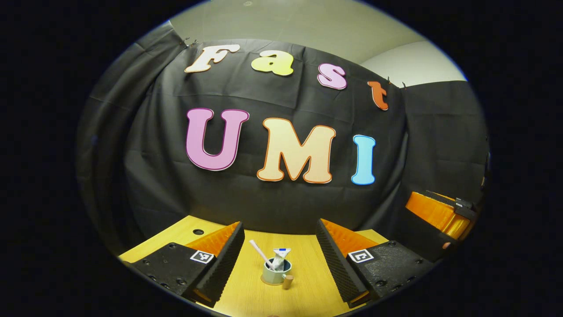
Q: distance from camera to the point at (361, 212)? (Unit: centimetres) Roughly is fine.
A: Estimated at 74 cm.
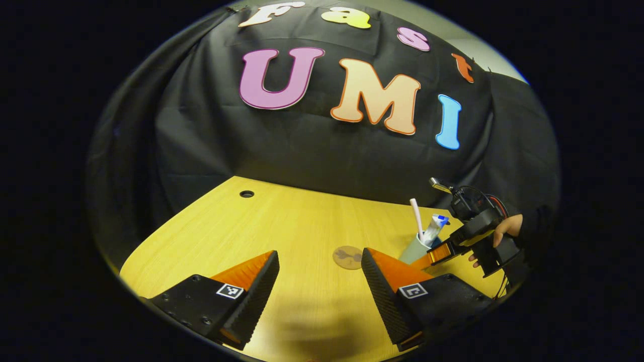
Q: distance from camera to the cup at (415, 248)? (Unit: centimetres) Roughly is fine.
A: Estimated at 31 cm.
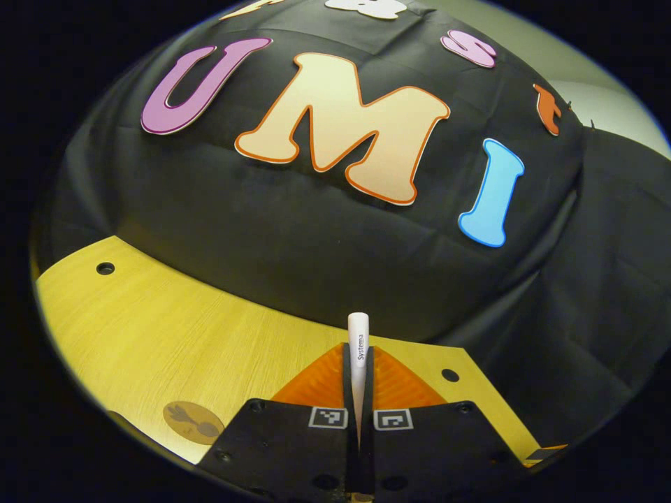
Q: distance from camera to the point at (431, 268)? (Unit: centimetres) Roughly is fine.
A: Estimated at 50 cm.
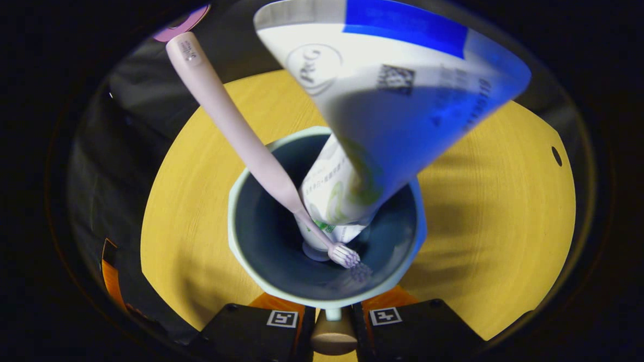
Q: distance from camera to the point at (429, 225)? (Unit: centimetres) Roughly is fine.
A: Estimated at 13 cm.
